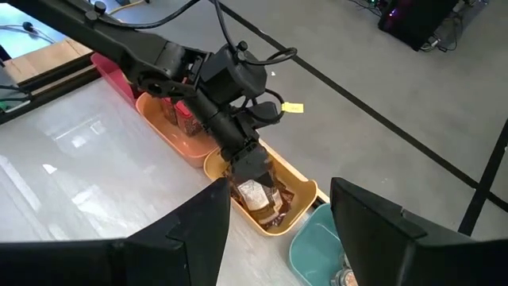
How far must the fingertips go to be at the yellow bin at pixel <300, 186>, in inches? 17.2 in
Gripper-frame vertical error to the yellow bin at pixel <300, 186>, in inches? down by 8.4 in
